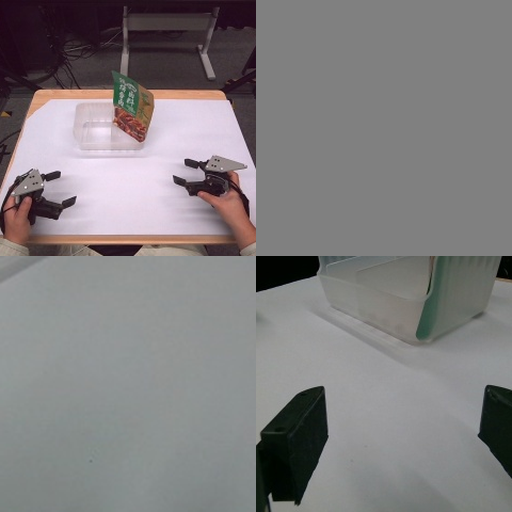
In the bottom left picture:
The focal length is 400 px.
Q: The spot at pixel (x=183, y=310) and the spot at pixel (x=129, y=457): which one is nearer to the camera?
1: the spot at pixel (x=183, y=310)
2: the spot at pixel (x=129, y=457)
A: 2
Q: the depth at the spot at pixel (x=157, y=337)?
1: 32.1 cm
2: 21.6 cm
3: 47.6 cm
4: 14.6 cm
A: 2
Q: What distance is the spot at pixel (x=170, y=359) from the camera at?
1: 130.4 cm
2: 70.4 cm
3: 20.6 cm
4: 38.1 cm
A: 3
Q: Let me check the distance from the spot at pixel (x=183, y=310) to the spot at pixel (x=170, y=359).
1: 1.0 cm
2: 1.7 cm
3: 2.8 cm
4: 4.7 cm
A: 4
